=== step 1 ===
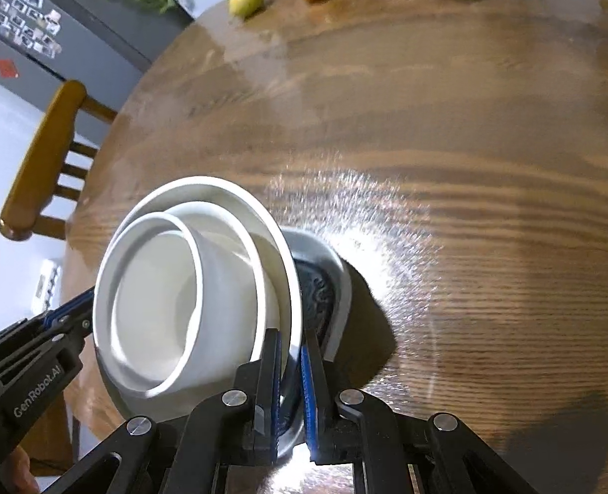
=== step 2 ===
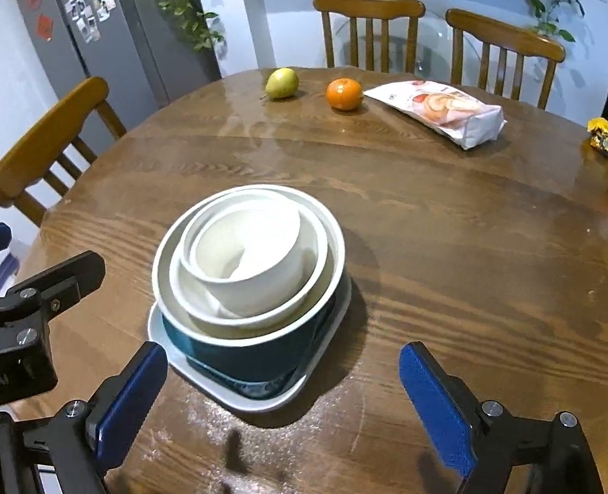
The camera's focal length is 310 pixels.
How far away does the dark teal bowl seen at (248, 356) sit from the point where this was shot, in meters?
The z-distance from the camera to the dark teal bowl seen at (248, 356) is 0.180 metres.
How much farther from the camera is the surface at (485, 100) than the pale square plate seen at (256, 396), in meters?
The depth gap between the pale square plate seen at (256, 396) and the farther surface at (485, 100) is 0.292 metres.
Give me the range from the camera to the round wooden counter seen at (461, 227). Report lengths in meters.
The round wooden counter seen at (461, 227) sits 0.301 metres from the camera.
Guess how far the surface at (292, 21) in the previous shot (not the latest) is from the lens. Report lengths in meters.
The surface at (292, 21) in the previous shot (not the latest) is at a depth of 0.336 metres.
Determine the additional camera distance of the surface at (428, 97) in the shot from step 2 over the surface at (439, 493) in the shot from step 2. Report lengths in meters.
The depth gap between the surface at (439, 493) in the shot from step 2 and the farther surface at (428, 97) in the shot from step 2 is 0.252 metres.
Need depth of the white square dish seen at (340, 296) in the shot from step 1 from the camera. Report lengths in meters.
The distance from the camera to the white square dish seen at (340, 296) in the shot from step 1 is 0.170 metres.
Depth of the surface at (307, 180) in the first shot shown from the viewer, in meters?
The range from the camera to the surface at (307, 180) in the first shot shown is 0.230 metres.
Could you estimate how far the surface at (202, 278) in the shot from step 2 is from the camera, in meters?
The z-distance from the camera to the surface at (202, 278) in the shot from step 2 is 0.183 metres.
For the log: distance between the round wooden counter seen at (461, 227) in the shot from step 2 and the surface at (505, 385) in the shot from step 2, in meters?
The round wooden counter seen at (461, 227) in the shot from step 2 and the surface at (505, 385) in the shot from step 2 sit about 0.171 metres from each other.
